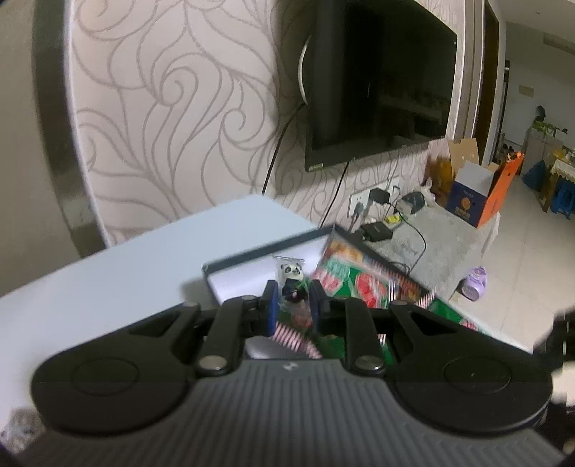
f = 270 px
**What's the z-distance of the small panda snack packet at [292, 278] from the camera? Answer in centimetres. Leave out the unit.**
16

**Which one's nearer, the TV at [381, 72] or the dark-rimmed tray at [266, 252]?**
dark-rimmed tray

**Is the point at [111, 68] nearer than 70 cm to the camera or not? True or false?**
true

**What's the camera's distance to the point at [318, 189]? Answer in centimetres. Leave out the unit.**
78

